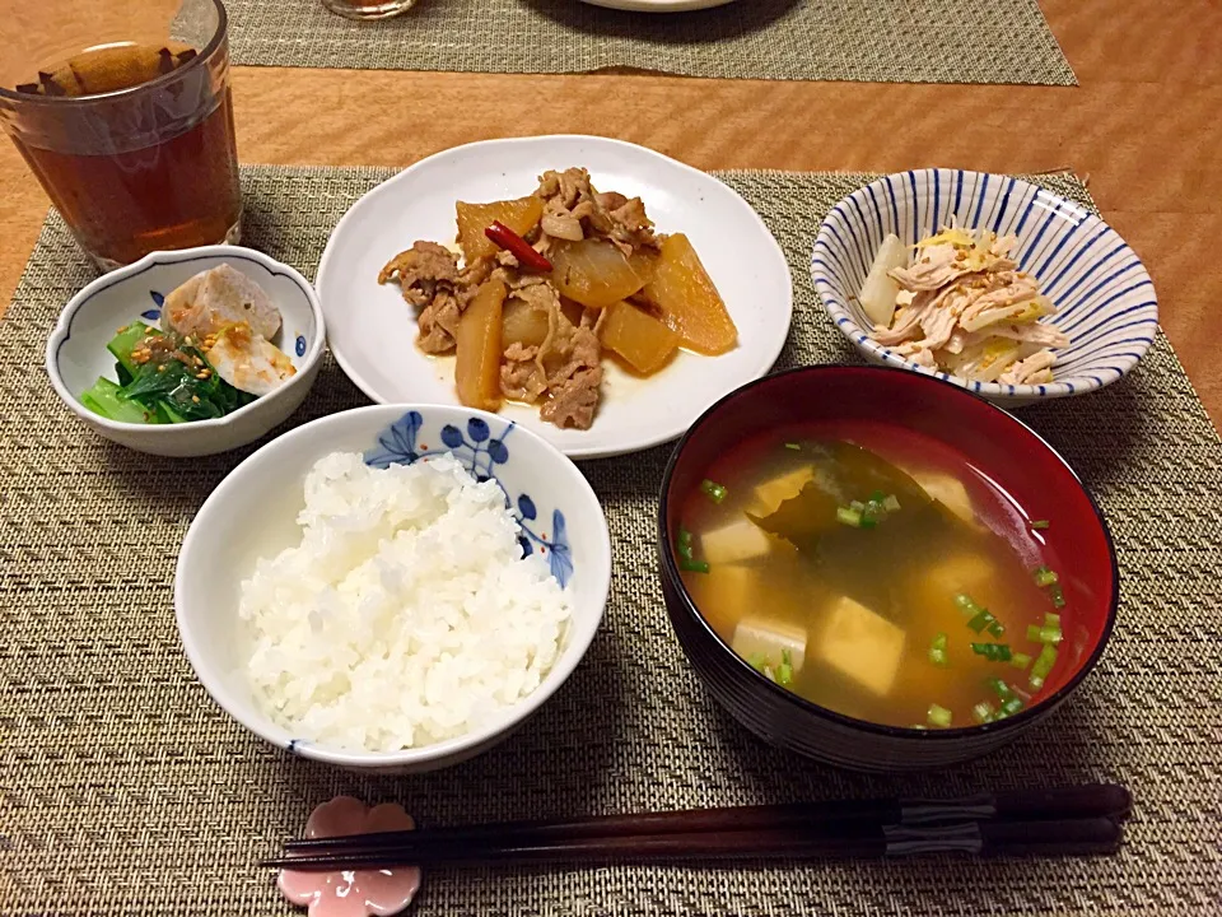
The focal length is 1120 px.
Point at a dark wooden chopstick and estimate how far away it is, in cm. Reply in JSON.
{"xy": [709, 828], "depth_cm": 29.3}
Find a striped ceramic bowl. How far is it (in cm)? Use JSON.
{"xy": [1043, 251], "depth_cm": 41.4}
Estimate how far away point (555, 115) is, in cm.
52.9
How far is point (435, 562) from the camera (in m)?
0.319
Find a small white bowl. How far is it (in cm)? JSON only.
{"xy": [274, 527], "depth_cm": 32.7}
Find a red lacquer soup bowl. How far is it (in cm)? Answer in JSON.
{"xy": [983, 454], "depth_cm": 32.7}
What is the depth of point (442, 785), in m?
0.307
